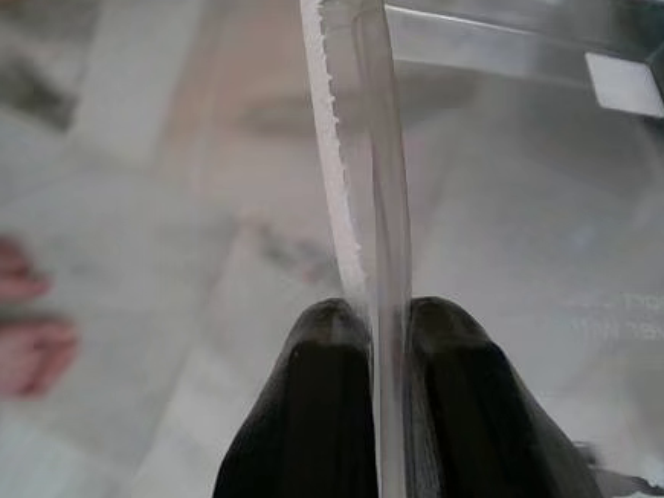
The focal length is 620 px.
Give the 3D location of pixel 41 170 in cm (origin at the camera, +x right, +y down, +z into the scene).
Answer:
(-40.0, -10.8, 85.4)

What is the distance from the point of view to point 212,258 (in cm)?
75.3

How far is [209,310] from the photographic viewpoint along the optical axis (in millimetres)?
746

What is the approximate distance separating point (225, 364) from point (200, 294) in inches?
3.57

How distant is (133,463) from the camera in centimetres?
75.2

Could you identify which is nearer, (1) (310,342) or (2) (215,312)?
(1) (310,342)

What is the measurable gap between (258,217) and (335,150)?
64.1 cm

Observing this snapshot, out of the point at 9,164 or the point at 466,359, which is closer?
the point at 466,359

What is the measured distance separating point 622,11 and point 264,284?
0.605 meters

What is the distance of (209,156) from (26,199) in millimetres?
286

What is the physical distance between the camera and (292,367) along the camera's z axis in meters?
0.073

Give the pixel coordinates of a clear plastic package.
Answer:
(556,263)

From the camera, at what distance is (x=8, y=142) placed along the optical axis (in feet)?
2.839

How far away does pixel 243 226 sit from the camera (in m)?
0.747

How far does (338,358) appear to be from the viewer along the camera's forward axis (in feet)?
0.242

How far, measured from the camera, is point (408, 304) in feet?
0.322

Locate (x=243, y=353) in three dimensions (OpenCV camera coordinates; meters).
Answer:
(-0.105, 0.124, 0.729)

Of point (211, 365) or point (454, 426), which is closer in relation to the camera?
point (454, 426)
